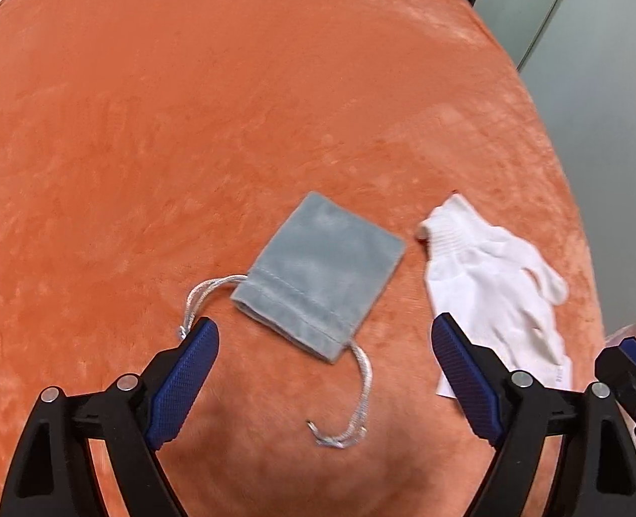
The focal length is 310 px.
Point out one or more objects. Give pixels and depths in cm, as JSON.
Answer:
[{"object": "pouch", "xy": [322, 287], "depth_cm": 17.3}]

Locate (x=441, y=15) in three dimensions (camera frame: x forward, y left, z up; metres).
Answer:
(0.472, -0.268, 0.518)

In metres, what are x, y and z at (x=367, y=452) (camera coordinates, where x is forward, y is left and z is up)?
(0.152, -0.028, -0.113)

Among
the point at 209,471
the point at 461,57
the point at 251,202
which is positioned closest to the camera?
the point at 209,471

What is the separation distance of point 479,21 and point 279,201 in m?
0.800

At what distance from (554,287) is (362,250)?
15.0 centimetres

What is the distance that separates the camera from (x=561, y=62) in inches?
40.14

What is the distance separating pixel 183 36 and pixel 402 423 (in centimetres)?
42.2

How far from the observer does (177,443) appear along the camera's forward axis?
5.21 inches

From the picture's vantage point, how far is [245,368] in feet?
0.521

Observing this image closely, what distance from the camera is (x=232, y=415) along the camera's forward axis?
146mm

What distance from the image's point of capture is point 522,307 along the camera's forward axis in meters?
0.168

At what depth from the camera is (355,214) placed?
0.202 m

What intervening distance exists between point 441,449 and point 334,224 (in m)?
0.164

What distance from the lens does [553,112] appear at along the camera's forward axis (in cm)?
114.0

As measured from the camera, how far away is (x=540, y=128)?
35.7 cm

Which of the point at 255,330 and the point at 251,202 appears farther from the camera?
the point at 251,202

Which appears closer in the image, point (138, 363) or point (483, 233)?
point (138, 363)
